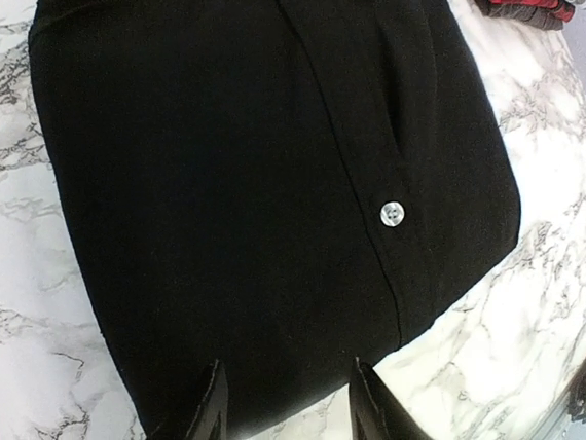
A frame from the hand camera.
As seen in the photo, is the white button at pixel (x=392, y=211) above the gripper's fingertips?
Yes.

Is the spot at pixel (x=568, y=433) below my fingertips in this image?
Yes.

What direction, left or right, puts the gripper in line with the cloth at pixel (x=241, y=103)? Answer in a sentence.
The cloth at pixel (x=241, y=103) is positioned to the gripper's left.

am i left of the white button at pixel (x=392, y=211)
Yes

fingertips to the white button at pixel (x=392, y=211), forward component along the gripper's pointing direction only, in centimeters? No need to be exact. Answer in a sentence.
The forward distance from the fingertips along the approach axis to the white button at pixel (x=392, y=211) is 8 centimeters.

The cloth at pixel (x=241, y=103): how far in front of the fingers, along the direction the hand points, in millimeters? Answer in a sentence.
The along-axis distance from the fingertips to the cloth at pixel (x=241, y=103) works out to 87 millimeters.

